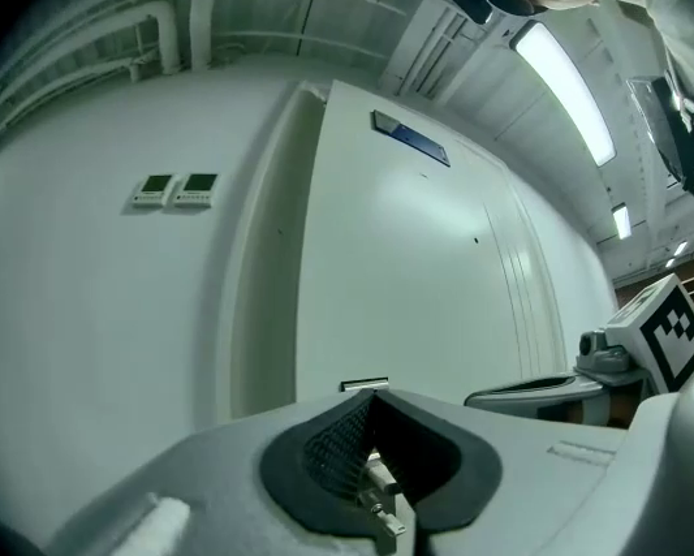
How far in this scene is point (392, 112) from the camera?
0.54 metres

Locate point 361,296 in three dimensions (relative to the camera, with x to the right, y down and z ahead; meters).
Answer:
(0.020, 0.026, 0.279)

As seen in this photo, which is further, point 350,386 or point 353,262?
point 353,262

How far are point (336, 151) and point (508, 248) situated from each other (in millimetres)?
584

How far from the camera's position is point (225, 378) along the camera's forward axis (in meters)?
0.23

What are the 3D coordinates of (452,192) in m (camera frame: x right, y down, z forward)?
(0.286, -0.245, 0.480)

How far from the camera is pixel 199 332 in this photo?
25.3cm

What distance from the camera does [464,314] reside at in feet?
1.13

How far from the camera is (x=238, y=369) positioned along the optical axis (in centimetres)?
24.3

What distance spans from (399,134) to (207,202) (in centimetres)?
50.1

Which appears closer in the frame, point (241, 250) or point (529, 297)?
point (241, 250)

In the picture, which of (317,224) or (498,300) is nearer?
(317,224)

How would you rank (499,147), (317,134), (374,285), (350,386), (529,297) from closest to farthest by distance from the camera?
1. (350,386)
2. (374,285)
3. (317,134)
4. (529,297)
5. (499,147)

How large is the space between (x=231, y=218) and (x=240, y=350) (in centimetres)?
22.8

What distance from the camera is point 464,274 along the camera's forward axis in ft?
1.25

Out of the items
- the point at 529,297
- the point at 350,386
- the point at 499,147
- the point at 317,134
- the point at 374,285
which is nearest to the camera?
the point at 350,386

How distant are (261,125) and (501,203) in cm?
85.2

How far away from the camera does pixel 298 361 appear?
21.9cm

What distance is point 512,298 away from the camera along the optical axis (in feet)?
1.43

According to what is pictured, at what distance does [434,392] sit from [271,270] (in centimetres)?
32.8

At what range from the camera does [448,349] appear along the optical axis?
302 mm

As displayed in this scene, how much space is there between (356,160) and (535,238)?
0.90 metres

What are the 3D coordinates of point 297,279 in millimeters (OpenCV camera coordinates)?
(-67, 1, 262)
